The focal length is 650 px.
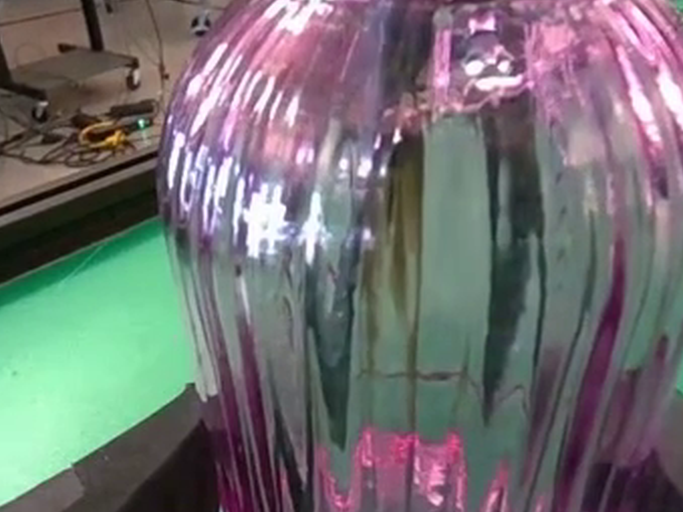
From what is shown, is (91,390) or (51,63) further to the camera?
(51,63)

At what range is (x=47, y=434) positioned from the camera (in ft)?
0.487

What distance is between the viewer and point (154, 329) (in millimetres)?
179

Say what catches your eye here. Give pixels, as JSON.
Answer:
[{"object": "ribbed pink glass vase", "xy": [444, 234]}]

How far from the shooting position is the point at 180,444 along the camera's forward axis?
3.18 inches

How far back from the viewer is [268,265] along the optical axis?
6.1cm

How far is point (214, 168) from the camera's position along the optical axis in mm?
64

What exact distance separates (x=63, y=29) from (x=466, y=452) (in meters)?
3.637

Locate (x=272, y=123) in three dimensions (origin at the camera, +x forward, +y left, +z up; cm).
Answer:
(6.1, 0.6, 1.2)

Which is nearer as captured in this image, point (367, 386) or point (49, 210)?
point (367, 386)

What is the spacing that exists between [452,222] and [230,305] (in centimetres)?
2.4

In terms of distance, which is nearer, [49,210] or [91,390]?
[91,390]

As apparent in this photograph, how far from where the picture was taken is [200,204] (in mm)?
66

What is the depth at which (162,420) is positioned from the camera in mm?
88

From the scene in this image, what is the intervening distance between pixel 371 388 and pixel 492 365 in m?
0.012

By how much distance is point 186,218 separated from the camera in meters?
0.068

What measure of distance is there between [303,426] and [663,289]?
3.8 cm

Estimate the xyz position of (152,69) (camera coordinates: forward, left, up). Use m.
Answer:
(2.986, 0.858, 0.839)
